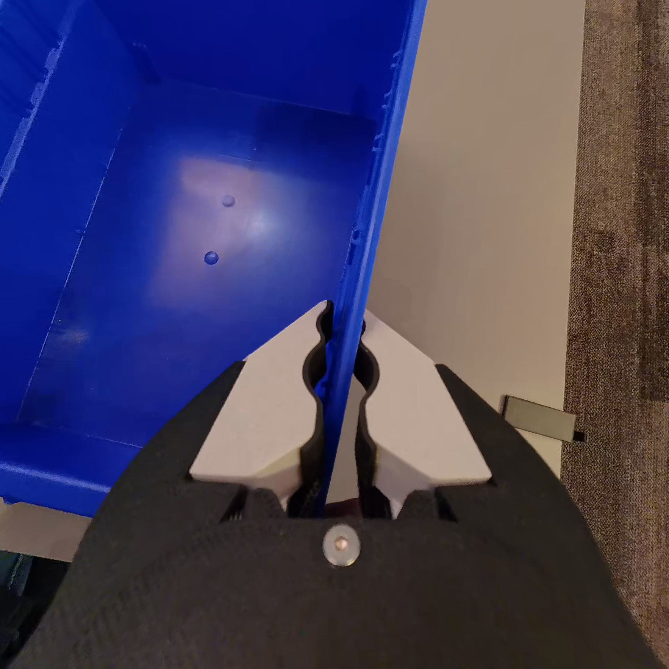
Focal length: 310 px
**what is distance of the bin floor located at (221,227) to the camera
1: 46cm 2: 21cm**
2

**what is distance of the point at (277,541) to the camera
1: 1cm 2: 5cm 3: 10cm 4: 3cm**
2

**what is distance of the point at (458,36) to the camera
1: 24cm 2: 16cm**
1

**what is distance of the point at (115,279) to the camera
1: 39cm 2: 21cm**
2

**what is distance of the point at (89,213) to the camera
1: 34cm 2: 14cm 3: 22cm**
3

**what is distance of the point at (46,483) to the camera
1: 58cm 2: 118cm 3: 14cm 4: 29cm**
3

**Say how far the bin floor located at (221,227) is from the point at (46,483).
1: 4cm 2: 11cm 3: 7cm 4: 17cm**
4

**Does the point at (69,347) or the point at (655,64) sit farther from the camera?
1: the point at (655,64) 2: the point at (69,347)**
1

